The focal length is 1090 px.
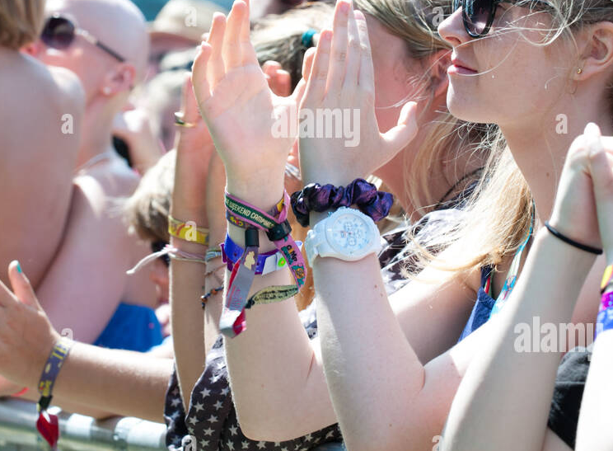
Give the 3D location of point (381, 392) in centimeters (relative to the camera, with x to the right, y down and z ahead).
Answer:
(13, 28, 182)

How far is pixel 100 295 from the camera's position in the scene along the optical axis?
10.6 ft

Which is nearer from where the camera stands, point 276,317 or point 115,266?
point 276,317

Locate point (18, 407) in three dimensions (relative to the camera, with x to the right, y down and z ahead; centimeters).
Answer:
(-76, 48, 291)

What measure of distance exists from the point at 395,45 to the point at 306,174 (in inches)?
30.4

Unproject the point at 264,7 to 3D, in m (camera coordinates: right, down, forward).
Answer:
(-0.15, -0.76, 3.74)

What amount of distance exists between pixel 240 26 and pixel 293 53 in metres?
0.92

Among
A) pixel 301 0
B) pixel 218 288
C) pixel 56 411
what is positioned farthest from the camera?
pixel 301 0

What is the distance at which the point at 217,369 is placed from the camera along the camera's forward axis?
222 cm

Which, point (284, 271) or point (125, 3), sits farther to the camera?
point (125, 3)

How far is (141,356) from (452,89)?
112 centimetres

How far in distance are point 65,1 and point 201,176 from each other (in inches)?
62.9

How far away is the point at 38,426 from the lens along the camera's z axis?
8.66ft

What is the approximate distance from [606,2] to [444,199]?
2.44 feet

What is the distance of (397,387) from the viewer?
1.83 m

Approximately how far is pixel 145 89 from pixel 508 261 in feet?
12.8

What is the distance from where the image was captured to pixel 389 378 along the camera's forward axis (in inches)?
71.7

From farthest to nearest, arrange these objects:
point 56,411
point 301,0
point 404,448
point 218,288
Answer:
point 301,0 > point 56,411 > point 218,288 > point 404,448

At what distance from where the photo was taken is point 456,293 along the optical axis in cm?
216

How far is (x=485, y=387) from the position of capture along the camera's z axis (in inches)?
62.7

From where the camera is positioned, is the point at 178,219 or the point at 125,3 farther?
the point at 125,3

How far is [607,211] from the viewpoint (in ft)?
4.91

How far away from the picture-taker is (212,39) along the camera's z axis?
2.03 meters
